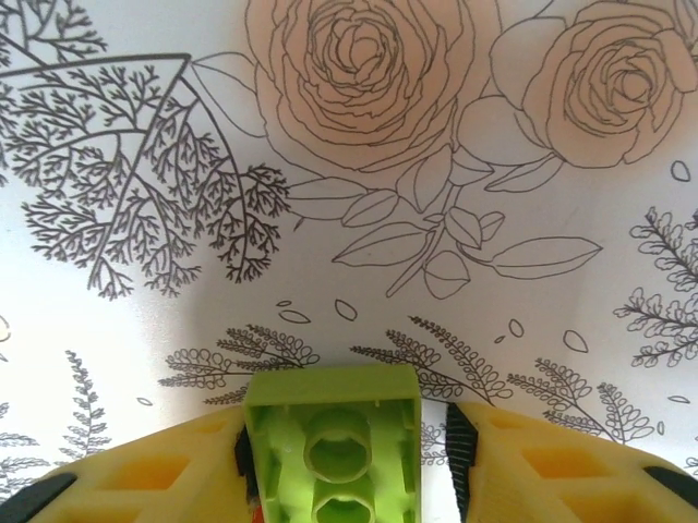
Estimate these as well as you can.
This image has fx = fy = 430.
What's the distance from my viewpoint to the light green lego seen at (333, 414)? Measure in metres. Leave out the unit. 0.079
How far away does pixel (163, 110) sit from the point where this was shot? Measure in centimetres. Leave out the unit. 7.1
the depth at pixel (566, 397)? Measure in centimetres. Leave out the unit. 9.1
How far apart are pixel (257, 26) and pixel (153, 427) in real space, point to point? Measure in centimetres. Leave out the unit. 8.4
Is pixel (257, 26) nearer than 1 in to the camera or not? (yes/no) no
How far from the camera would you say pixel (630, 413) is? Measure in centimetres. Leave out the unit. 9.3
